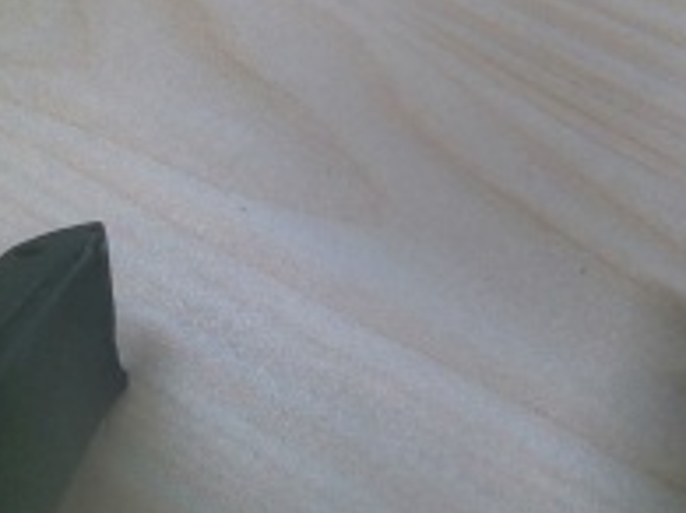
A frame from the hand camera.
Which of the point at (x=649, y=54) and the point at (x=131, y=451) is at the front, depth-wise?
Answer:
the point at (x=131, y=451)
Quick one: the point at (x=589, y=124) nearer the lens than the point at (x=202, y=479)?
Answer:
no
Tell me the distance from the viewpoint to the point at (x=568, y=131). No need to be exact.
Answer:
around 5 inches
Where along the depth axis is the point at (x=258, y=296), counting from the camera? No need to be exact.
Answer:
around 4 inches
